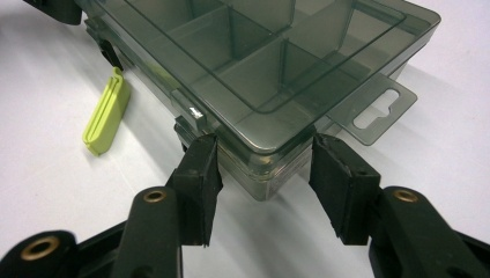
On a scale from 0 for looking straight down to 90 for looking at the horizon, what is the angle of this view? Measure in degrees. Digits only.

35

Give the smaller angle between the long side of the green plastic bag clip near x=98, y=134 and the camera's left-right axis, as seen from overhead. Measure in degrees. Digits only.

90

